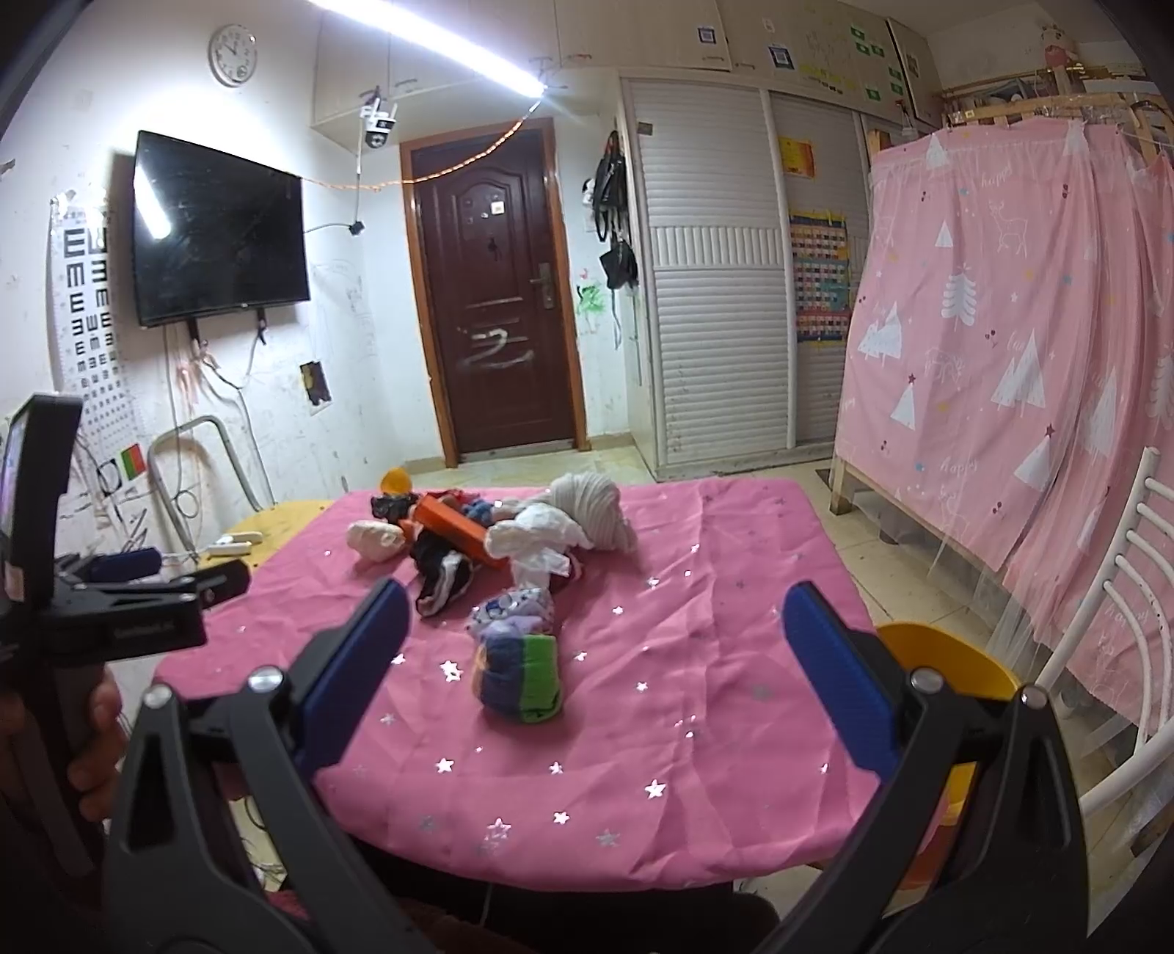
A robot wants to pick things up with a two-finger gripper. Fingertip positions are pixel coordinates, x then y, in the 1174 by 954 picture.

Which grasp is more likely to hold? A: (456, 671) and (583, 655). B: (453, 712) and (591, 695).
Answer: A

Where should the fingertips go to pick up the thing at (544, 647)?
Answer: [[470, 665], [576, 652]]

